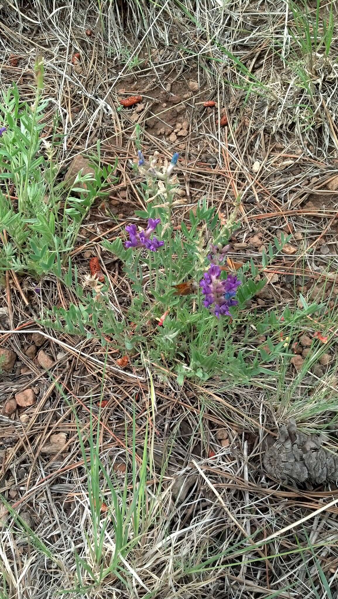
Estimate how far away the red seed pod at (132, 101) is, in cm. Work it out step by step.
Opposite edges: (119, 104), (142, 98)
Physical span ≈ 2.6 cm
Apparent span = √((142 − 119)² + (104 − 98)²) = 24 px
Focal length ≈ 530 px
Distance from the camera = focal length × physical span ÷ apparent span = 530 × 2.6 ÷ 24 = 57.4 cm
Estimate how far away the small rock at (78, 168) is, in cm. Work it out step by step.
Opposite edges: (64, 181), (93, 167)
Physical span ≈ 3.3 cm
Apparent span = √((93 − 64)² + (181 − 167)²) = 32 px
Distance from the camera = focal length × physical span ÷ apparent span = 530 × 3.3 ÷ 32 = 54.7 cm
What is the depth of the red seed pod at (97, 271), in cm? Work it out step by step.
Opposite edges: (93, 256), (101, 282)
Physical span ≈ 2.6 cm
Apparent span = √((101 − 93)² + (282 − 256)²) = 27 px
Distance from the camera = focal length × physical span ÷ apparent span = 530 × 2.6 ÷ 27 = 51.0 cm
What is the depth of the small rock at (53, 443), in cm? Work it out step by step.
Opposite edges: (40, 450), (67, 450)
Physical span ≈ 2.2 cm
Apparent span = 67 − 40 = 27 px
Distance from the camera = focal length × physical span ÷ apparent span = 530 × 2.2 ÷ 27 = 43.2 cm
